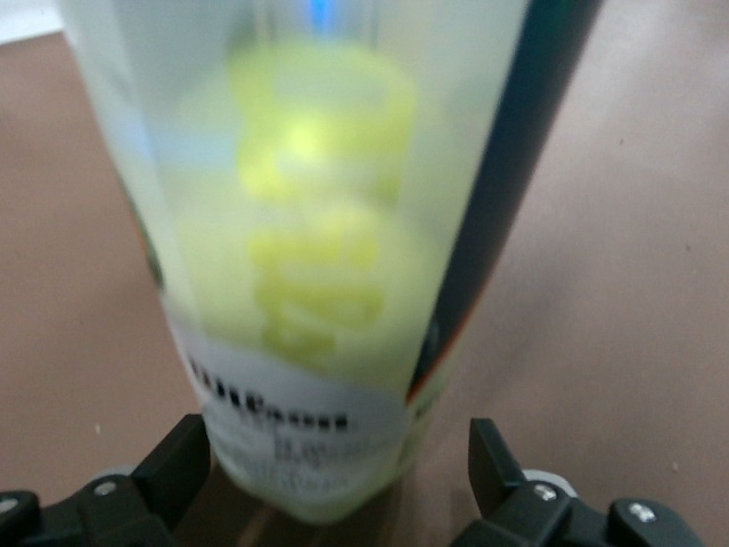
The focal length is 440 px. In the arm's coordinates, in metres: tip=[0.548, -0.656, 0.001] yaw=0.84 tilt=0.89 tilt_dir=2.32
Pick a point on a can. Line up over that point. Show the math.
Can: at (332, 432)
Spot straight below the gripper: (339, 452)
Gap right in the image ≈ -0.004 m
Gap up in the image ≈ -0.027 m, ignoring height (the point only appears above the landing spot because of the viewpoint)
Image right, in the arm's axes = (cos(yaw), sin(yaw)) = (cos(0.84), sin(0.84)) = (0.667, 0.745)
Image up, in the arm's axes = (-sin(yaw), cos(yaw)) = (-0.745, 0.667)
Move = gap right × image right + gap up × image up = -0.004 × (0.667, 0.745) + (-0.027) × (-0.745, 0.667) = (0.017, -0.021) m
New position = tip + move = (0.548, -0.656) + (0.017, -0.021) = (0.565, -0.677) m
Distance to move = √(0.017² + (-0.021)²) = 0.027 m
Lined up before moving (within 0.02 m)? 0.027 ≥ 0.02, so no
